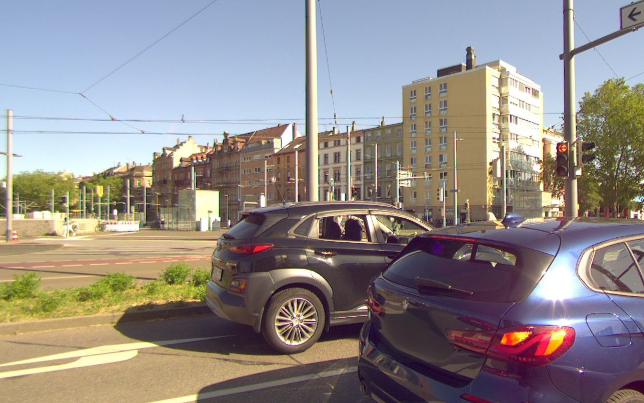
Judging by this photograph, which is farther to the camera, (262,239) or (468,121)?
(468,121)

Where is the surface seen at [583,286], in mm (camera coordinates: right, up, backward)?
(2097, -656, -3572)

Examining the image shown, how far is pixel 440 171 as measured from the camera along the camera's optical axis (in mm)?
72547

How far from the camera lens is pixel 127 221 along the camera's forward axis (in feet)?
180

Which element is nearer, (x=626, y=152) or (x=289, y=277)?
(x=289, y=277)

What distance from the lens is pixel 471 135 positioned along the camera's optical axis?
2694 inches

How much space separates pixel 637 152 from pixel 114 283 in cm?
6679

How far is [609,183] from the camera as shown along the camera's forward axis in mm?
64073

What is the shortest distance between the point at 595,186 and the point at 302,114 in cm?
6451

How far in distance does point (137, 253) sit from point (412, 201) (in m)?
62.5

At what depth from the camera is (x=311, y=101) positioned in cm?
985

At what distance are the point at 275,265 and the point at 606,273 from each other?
3.08 meters

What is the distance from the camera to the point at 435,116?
240 feet

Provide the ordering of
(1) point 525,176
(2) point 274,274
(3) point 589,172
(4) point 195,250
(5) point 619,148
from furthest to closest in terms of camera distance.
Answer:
(1) point 525,176 → (3) point 589,172 → (5) point 619,148 → (4) point 195,250 → (2) point 274,274

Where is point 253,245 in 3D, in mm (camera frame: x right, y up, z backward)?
(-697, -430, -4932)

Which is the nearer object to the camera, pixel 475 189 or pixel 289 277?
pixel 289 277

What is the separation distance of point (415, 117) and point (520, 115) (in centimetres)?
1679

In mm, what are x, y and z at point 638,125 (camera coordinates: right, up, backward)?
(38955, 9083, -54498)

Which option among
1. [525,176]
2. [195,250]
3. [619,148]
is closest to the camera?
[195,250]

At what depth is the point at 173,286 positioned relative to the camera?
8581 mm

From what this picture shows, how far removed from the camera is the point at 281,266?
15.9 ft

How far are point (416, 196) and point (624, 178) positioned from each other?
108 ft

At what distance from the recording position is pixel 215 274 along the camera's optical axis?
17.6 feet
